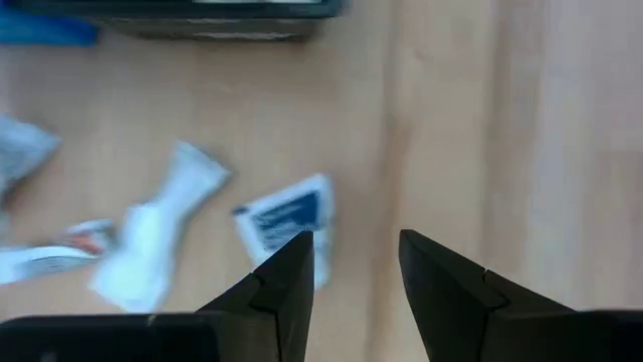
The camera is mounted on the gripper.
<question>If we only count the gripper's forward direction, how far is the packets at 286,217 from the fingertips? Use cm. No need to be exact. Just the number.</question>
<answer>4</answer>
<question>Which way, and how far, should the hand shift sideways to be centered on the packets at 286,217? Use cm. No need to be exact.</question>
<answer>left 3</answer>
